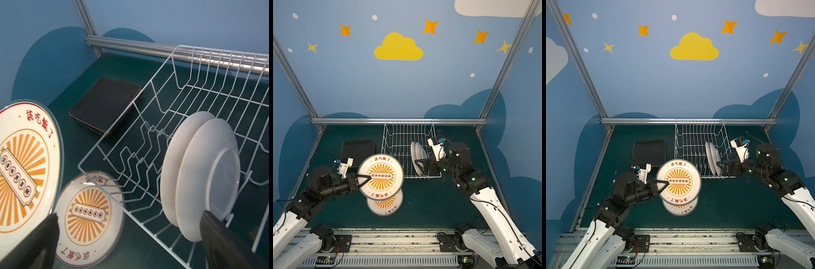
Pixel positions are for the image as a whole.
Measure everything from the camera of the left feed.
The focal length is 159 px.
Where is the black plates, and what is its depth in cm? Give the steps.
Pixel: (106, 105)
Endpoints: (84, 124), (122, 81)
Apparent size = √((122 − 84)² + (124 − 81)²) = 57 px
Actual size ≈ 20.7 cm
Depth = focal length × actual size / apparent size = 159 × 20.7 / 57 = 57.7 cm
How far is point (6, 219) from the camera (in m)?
0.191
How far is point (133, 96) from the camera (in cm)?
53.3
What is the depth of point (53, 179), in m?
0.177
